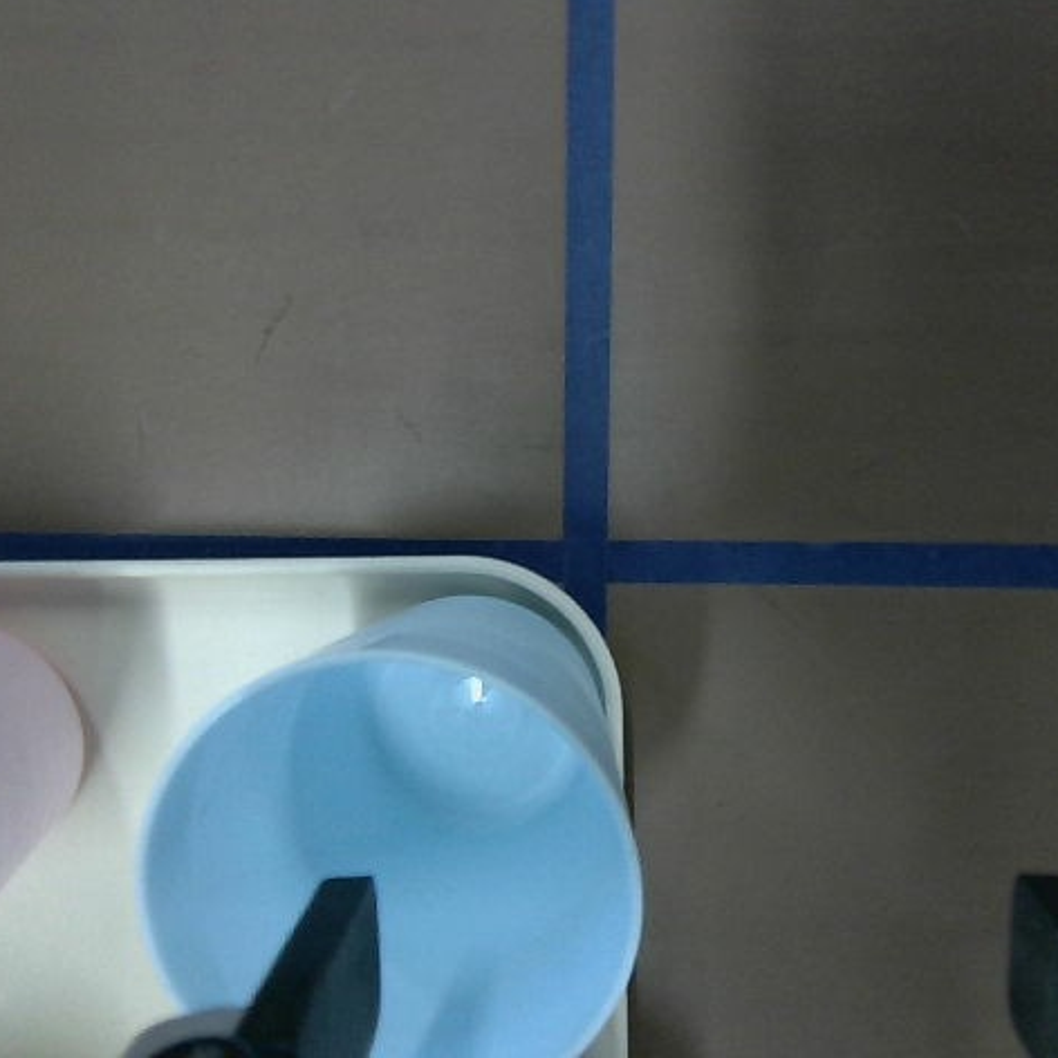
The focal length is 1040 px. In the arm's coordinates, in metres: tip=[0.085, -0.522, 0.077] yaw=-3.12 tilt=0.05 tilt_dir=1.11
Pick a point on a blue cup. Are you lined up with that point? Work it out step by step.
Blue cup: pixel (431, 756)
Spot straight below the gripper: (687, 722)
Offset right in the image ~ -0.057 m
Offset up in the image ~ -0.006 m
Image right, in the arm's axes = (cos(yaw), sin(yaw)) = (cos(-3.12), sin(-3.12)) = (-1.000, -0.022)
Image up, in the arm's axes = (-sin(yaw), cos(yaw)) = (0.022, -1.000)
Move = offset right * image right + offset up * image up = -0.057 * (-1.000, -0.022) + (-0.006) * (0.022, -1.000) = (0.057, 0.007) m
New position = tip + move = (0.085, -0.522) + (0.057, 0.007) = (0.142, -0.515) m
Distance to move = sqrt(0.057**2 + 0.007**2) = 0.057 m
Lined up (within 0.02 m)? 0.057 >= 0.02, so no
